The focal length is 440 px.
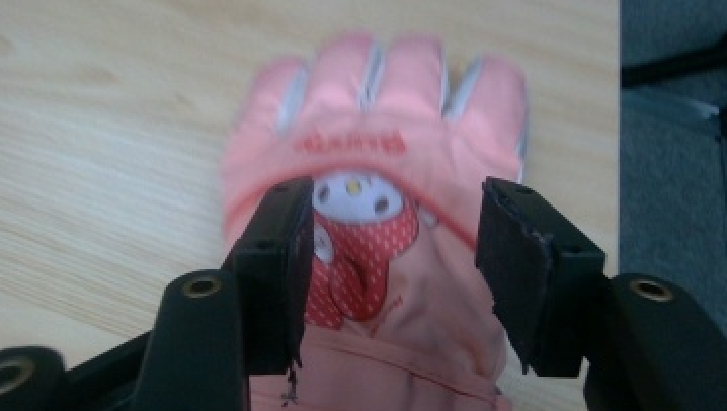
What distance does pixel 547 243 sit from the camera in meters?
0.07

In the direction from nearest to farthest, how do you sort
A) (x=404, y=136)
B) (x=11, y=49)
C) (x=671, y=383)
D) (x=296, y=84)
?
(x=671, y=383)
(x=404, y=136)
(x=296, y=84)
(x=11, y=49)

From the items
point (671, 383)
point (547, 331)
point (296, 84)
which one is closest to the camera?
point (671, 383)

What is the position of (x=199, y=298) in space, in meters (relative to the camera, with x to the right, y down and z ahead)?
(-0.025, 0.014, 0.066)

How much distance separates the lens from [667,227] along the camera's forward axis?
0.90 m

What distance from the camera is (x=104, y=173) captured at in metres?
0.17

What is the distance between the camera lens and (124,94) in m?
0.18

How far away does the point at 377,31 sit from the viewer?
220 millimetres

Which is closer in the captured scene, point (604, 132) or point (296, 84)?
point (296, 84)

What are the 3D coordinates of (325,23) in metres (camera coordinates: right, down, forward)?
(-0.020, -0.092, 0.218)

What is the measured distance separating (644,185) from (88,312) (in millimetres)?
1062

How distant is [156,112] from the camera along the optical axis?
7.14 inches

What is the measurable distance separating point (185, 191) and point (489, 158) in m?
0.11

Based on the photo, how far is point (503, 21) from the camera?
236 mm

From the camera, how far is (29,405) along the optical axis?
0.05 meters

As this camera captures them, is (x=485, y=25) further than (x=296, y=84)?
Yes

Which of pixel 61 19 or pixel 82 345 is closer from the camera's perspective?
pixel 82 345

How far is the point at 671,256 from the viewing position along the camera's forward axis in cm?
87.6

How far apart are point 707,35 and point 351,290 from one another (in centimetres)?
154.2

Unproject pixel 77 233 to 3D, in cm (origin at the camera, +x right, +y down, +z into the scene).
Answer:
(-10.2, 1.0, 15.4)

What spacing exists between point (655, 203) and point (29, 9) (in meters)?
1.06

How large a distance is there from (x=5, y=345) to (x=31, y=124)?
87 mm

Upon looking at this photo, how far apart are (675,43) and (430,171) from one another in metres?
1.42
